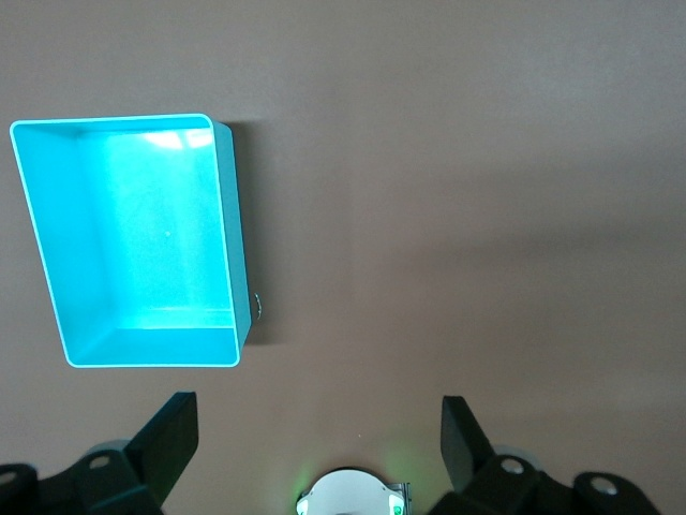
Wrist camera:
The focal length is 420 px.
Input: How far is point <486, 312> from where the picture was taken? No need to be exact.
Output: 63 centimetres
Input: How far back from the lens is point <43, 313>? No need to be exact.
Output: 65 centimetres
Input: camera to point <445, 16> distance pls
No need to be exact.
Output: 53 centimetres
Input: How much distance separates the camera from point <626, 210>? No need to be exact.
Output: 58 centimetres
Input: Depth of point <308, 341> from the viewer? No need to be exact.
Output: 65 centimetres
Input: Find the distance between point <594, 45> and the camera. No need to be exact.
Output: 53 centimetres
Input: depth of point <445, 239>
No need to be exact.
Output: 60 centimetres
